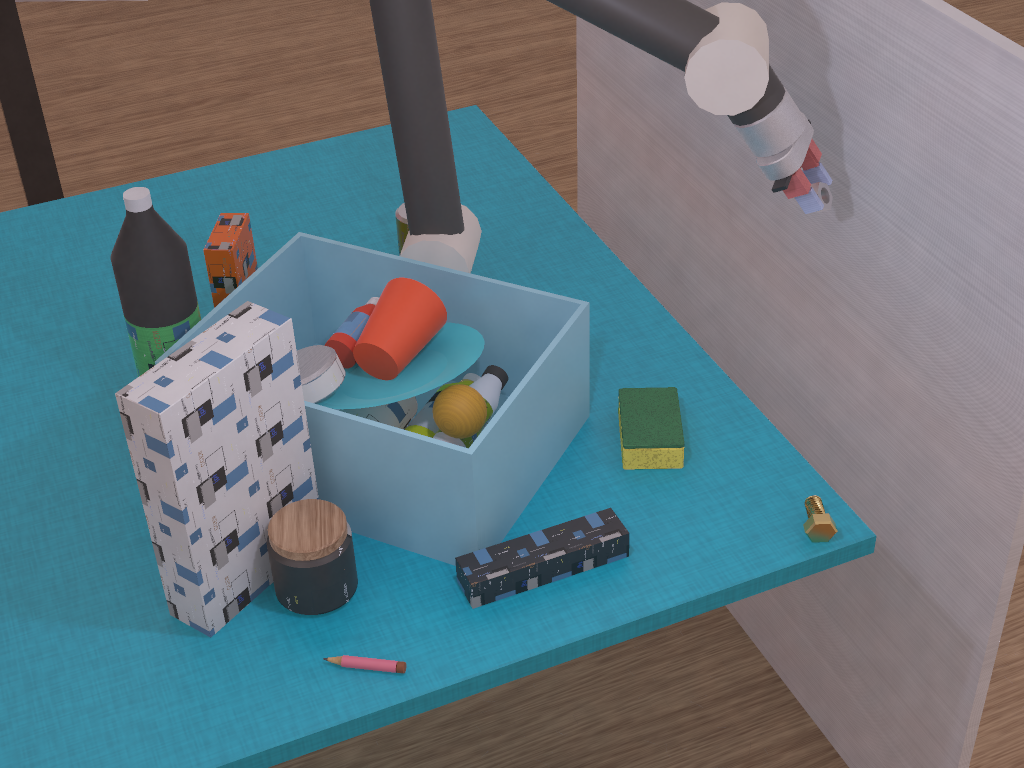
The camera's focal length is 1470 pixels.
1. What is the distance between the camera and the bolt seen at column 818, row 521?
5 feet
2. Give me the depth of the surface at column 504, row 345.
6 feet
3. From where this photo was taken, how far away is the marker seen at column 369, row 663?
5 feet
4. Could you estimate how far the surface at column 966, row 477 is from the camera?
6 feet
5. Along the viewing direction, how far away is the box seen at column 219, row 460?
5 feet
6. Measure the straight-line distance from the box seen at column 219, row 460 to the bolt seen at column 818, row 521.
2 feet
